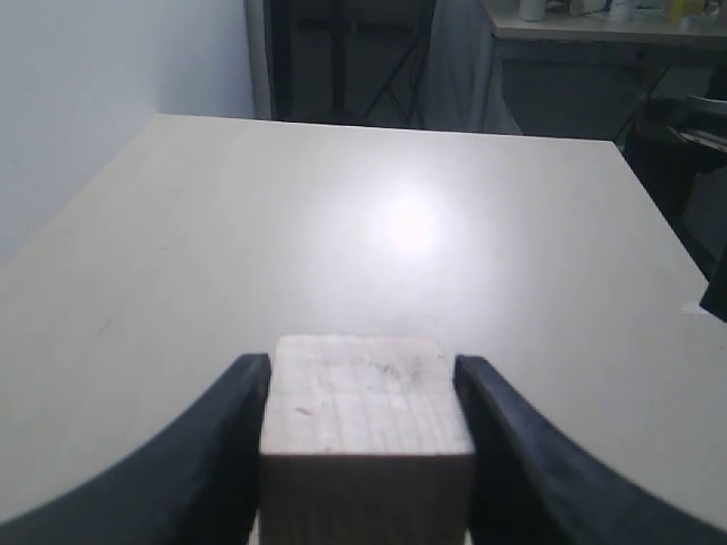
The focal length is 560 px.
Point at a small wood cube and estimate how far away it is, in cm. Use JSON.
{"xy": [367, 451], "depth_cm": 8.4}
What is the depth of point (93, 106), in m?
0.698
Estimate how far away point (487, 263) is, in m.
0.580
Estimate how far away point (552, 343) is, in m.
0.485
